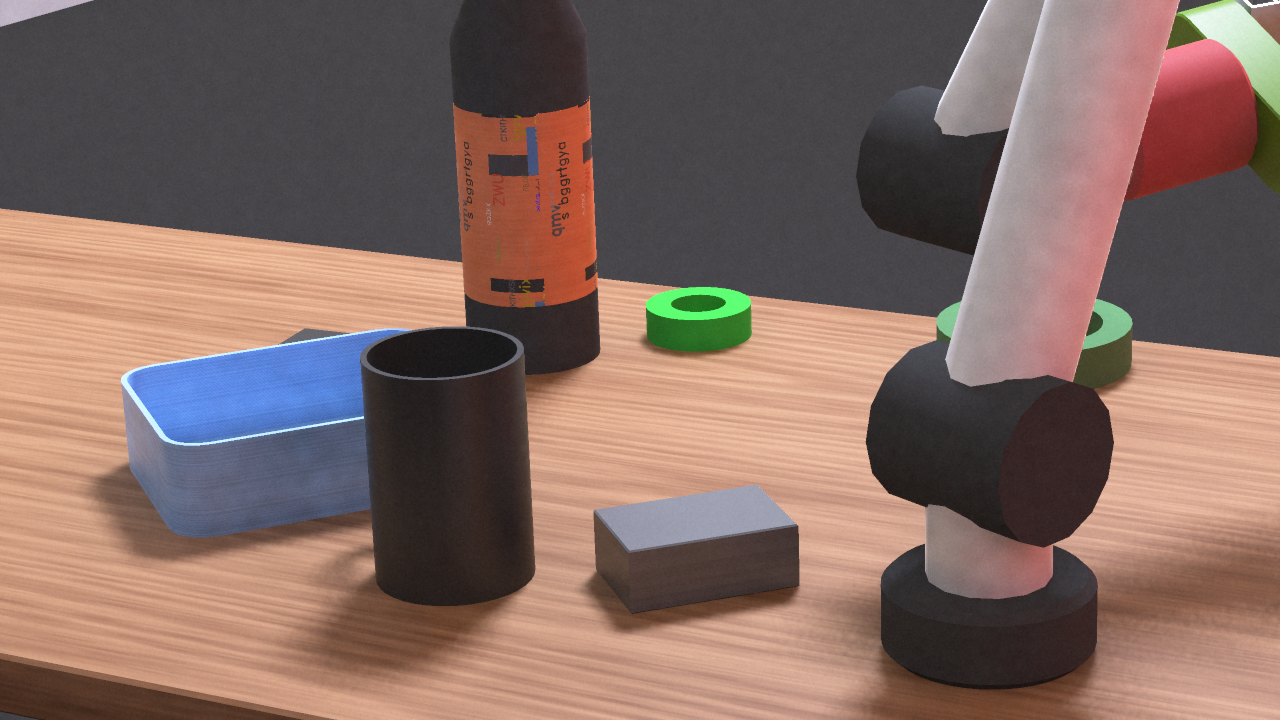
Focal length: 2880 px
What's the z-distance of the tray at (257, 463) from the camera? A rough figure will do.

141 cm

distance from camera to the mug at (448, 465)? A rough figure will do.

130 cm

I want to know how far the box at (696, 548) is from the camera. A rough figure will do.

130 cm

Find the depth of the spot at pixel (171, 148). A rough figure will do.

482 cm

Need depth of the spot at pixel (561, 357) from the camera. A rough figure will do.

162 cm

